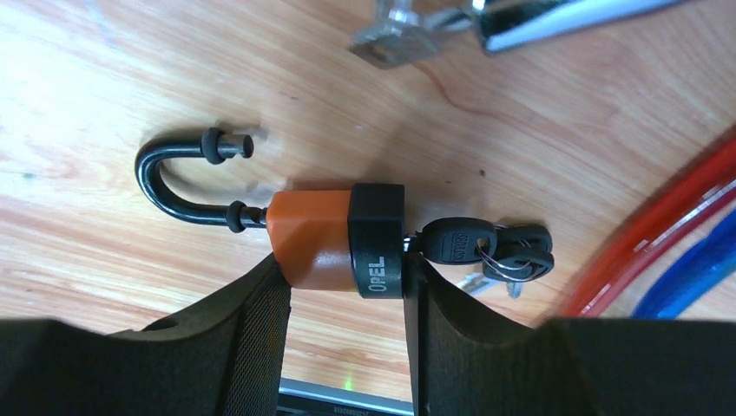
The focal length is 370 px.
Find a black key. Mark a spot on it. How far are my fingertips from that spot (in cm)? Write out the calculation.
Where the fingertips would meet: at (349, 255), depth ≈ 14.9 cm
Black key: at (450, 236), depth ≈ 12.3 cm
Forward = object depth − fingertip depth = 12.3 − 14.9 = -2.6 cm
Right of the fingertips ≈ 3.4 cm
Down from the fingertips ≈ -1.0 cm
Total distance = √(forward² + right² + down²) = √((-2.6)² + 3.4² + (-1.0)²) = 4.4 cm
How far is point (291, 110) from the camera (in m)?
0.102
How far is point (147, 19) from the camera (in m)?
0.085
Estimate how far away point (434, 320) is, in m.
0.080
